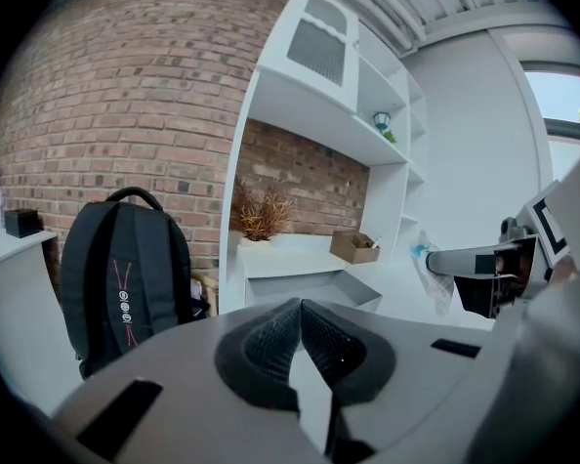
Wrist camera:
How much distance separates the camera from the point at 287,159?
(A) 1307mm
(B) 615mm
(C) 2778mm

B

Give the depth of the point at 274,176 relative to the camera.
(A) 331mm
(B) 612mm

B

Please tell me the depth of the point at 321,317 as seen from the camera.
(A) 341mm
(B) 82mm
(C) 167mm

B

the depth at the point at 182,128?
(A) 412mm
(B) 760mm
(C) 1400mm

A

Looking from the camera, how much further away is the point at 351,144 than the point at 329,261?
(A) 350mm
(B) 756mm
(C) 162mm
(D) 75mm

C

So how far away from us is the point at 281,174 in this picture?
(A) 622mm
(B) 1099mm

A

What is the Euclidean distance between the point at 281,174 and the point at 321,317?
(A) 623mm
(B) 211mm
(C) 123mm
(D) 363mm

A

